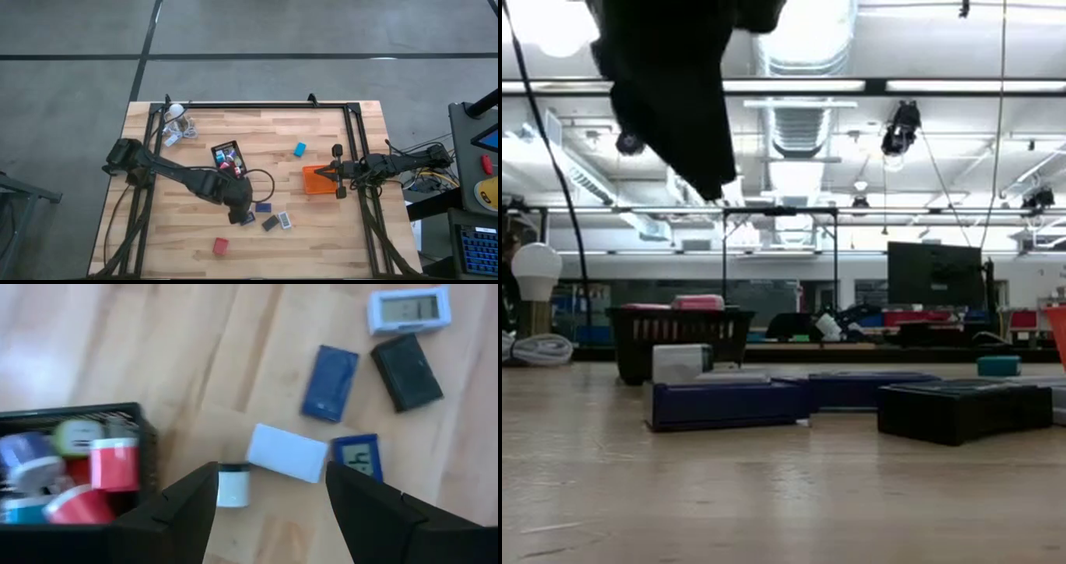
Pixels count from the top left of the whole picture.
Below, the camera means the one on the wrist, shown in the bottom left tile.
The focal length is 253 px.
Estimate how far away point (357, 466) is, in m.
0.205
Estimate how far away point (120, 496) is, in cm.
20.5
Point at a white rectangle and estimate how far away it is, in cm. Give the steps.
Location: (287, 452)
Edge pixels: (280, 473), (292, 434)
Size in the image = √((292 − 280)² + (473 − 434)²) = 41 px
True size ≈ 3.4 cm
Depth = focal length × true size / size in the image = 253 × 3.4 / 41 = 21.0 cm
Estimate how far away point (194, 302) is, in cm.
24.8
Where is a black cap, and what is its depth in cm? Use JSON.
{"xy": [235, 466], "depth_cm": 20.0}
